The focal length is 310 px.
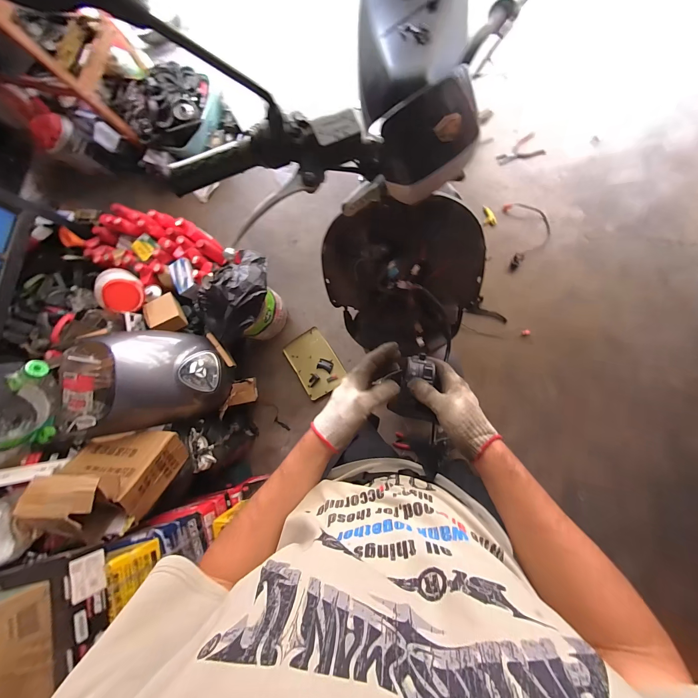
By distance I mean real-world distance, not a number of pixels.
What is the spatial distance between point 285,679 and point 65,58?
2.384m

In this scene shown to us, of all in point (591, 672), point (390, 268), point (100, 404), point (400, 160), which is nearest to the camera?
point (591, 672)

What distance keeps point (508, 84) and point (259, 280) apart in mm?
1700

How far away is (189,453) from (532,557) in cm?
123.7

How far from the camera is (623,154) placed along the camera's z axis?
4.946 ft

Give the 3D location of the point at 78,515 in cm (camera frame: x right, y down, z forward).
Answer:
(-76.7, 47.2, 88.7)

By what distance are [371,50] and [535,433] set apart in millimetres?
1478

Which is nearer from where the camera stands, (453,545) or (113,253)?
(453,545)

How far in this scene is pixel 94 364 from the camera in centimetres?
119.5

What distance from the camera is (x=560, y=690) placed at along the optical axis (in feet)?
0.583

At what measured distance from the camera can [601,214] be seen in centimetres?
143.6

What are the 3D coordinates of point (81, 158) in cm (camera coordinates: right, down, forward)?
(-158.9, -113.0, 186.0)

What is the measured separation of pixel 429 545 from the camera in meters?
0.283

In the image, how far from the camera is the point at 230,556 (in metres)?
0.371

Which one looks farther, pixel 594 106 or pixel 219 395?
pixel 594 106

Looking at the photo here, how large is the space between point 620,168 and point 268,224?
1.748 metres

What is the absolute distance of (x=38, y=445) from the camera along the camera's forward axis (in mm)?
1224

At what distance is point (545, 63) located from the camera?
1750mm

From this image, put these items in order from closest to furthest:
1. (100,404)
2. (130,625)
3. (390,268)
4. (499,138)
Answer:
1. (130,625)
2. (390,268)
3. (100,404)
4. (499,138)

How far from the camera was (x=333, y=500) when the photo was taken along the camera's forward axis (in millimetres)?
388

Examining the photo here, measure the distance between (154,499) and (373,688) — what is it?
124.2 centimetres

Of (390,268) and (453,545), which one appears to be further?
(390,268)

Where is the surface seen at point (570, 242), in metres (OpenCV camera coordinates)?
(1.026, -0.491, 1.448)
